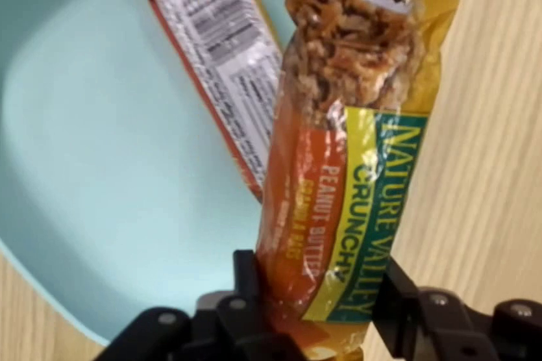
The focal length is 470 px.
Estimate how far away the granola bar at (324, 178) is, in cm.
12.8
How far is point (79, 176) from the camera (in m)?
0.237
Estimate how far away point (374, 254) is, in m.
0.133
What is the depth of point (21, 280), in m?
0.252
